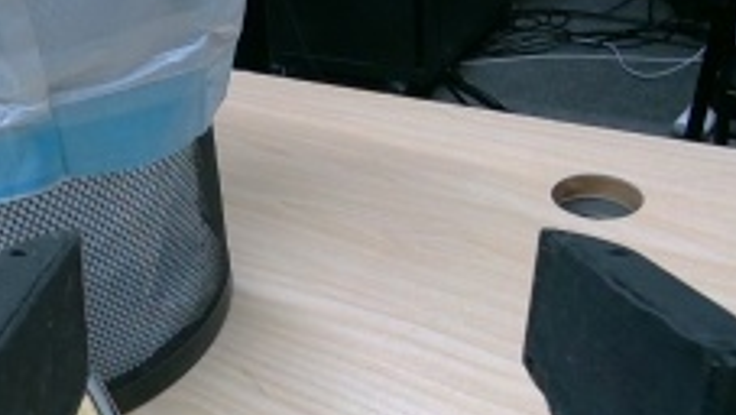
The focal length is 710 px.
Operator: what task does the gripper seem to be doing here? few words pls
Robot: Possibly reaching around a lined bin
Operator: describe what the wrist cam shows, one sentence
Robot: Two dark gripper fingers are open over a light wood-grain tabletop with a round hole in it, next to a black mesh bin with a plastic liner, and there are dark equipment and cables in the background.
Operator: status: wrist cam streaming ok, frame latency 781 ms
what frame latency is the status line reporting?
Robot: The reported frame latency is 781 ms.
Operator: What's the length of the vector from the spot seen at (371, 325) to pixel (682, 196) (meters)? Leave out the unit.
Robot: 0.205
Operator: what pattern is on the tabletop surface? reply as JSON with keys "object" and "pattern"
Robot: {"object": "tabletop", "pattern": "wood grain"}
